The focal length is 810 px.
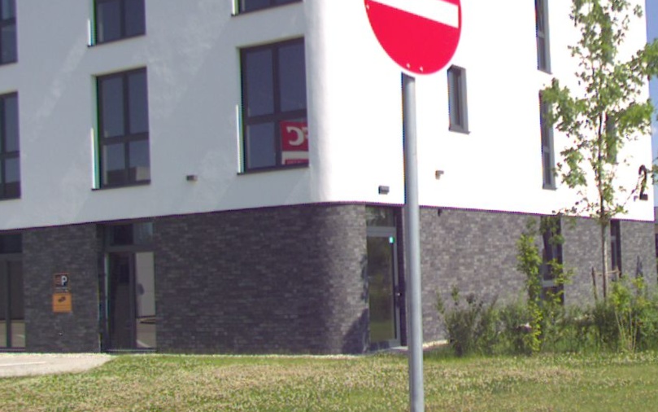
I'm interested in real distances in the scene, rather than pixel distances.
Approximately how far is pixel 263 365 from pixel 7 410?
4.92 metres

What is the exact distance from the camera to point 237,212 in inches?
662

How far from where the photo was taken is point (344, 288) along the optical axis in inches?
613

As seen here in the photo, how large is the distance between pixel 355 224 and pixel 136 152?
19.7 ft

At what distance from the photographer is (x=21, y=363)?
730 inches

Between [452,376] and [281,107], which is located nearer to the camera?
[452,376]

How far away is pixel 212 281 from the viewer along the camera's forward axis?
1712cm

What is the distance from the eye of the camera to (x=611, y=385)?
28.3 ft

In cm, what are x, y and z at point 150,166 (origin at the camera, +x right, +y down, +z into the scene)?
(-377, -82, 1821)

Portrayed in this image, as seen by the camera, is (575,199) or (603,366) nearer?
(603,366)

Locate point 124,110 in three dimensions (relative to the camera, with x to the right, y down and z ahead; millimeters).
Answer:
(-4440, -2037, 18931)

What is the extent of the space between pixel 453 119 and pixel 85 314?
372 inches

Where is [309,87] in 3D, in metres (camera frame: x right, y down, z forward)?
(-0.33, -2.22, 16.03)

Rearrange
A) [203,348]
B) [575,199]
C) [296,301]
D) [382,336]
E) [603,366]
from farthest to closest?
[575,199], [382,336], [203,348], [296,301], [603,366]

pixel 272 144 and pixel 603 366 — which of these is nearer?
pixel 603 366

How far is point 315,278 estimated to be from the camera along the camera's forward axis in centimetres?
1573

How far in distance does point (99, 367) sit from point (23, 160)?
616cm

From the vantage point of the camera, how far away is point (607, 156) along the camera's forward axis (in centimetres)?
1366

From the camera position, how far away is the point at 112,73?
18956 millimetres

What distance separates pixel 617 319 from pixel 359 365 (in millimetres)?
4377

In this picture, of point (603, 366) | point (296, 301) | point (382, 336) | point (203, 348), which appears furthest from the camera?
point (382, 336)

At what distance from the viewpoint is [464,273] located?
18.3m

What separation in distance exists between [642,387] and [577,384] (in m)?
0.75
